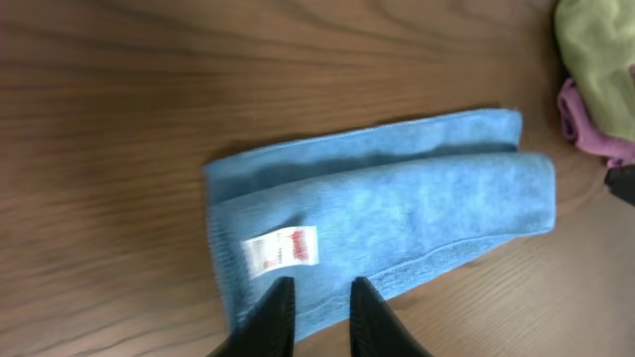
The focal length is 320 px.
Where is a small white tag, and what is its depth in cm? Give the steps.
Position in the image: (285, 248)
Opposite edges: (277, 230), (285, 266)
Span in the image = sqrt((285 - 277)^2 + (266 - 230)^2) = 37 px
Actual span: about 2.1 cm
Depth = focal length * actual span / span in the image = 320 * 2.1 / 37 = 18.2 cm
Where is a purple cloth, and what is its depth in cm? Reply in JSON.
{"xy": [609, 147], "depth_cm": 38.5}
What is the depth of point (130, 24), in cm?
17.6
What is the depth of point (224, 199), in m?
0.187
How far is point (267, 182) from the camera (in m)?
0.200
